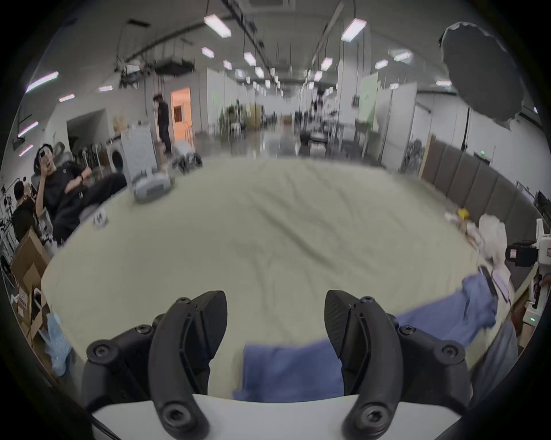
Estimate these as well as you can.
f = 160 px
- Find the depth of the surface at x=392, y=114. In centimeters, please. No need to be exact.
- 223 centimeters
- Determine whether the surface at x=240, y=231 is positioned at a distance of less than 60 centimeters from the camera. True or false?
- true
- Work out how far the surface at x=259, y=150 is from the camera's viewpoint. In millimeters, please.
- 3497 millimeters
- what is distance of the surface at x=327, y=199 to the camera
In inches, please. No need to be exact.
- 22 inches
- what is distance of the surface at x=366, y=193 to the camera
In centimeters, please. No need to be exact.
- 62 centimeters
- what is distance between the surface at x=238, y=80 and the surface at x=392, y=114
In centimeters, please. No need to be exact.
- 596 centimeters
